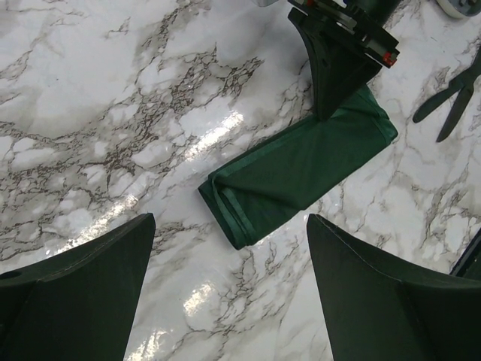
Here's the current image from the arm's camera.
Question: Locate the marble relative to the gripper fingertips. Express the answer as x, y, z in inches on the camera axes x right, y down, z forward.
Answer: (-4.1, -4.1, 5.5)

